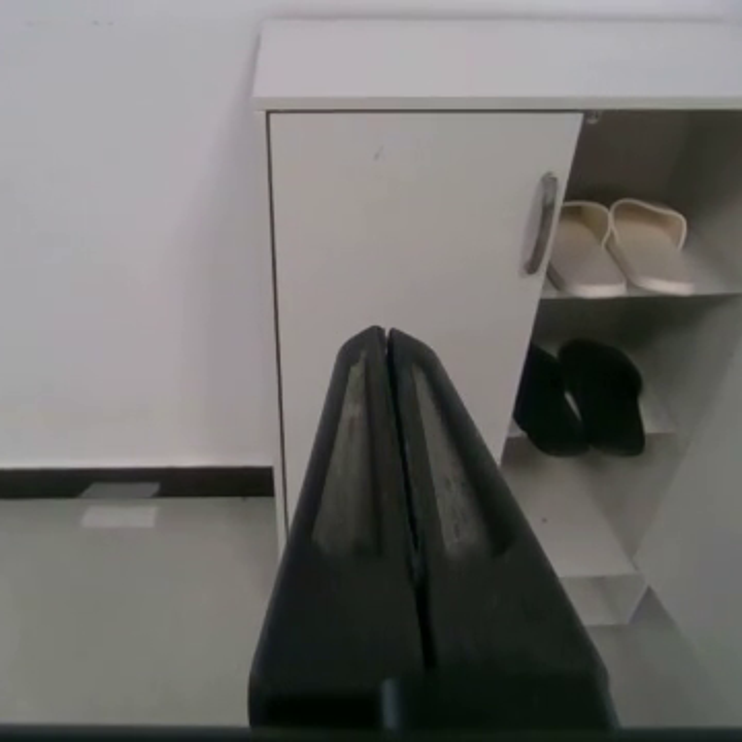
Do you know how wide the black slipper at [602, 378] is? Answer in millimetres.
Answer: About 91 mm, judging by the image.
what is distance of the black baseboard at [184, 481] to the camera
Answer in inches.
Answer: Close to 43.7 in.
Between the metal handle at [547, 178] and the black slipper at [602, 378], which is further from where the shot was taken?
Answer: The black slipper is further.
